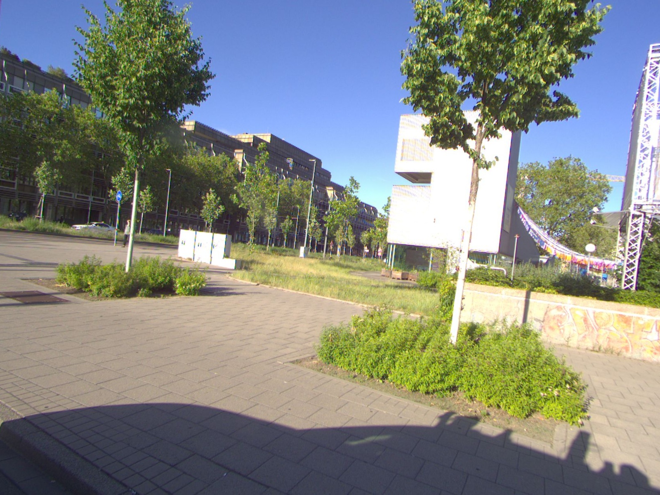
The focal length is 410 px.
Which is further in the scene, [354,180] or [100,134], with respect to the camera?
[100,134]

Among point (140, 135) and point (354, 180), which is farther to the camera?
point (354, 180)

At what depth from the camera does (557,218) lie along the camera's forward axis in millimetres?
63029

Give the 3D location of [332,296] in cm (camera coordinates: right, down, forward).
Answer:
(8, 127, 1085)

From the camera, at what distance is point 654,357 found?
6948 millimetres

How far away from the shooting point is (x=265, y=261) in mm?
24943

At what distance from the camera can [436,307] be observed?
1081 cm

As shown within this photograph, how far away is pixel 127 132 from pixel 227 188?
73.4m

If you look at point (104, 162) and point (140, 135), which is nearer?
point (140, 135)

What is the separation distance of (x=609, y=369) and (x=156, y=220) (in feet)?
267

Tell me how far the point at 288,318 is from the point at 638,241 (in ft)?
39.4

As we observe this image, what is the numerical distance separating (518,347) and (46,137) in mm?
61229

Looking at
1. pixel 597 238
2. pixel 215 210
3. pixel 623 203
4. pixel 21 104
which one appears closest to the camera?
pixel 623 203

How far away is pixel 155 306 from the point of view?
7.34 metres

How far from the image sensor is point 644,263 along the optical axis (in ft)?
45.0

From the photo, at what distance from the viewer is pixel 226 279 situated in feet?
42.6

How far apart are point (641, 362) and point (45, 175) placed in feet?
149

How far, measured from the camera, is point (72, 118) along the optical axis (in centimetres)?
5556

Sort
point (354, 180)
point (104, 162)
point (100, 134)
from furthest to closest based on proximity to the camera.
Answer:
point (104, 162) > point (100, 134) > point (354, 180)

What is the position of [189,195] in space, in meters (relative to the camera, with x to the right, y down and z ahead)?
(-23.40, -8.27, 69.54)

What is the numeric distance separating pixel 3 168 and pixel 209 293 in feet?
208

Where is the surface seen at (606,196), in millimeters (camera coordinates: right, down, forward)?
(48066, -8437, 68797)

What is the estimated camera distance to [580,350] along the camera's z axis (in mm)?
7488
